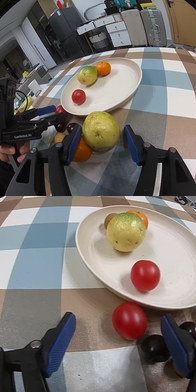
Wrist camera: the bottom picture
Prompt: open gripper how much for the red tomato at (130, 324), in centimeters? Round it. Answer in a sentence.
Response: The red tomato at (130, 324) measures 3 cm across.

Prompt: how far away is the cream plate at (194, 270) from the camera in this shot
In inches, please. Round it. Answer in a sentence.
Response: Relative to the camera, the cream plate at (194, 270) sits at a depth of 8 in.

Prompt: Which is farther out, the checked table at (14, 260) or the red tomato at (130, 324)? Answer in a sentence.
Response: Between the checked table at (14, 260) and the red tomato at (130, 324), the more distant from the lens is the checked table.

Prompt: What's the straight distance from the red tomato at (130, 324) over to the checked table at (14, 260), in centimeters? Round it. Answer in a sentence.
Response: The distance separating the red tomato at (130, 324) and the checked table at (14, 260) is roughly 15 cm.

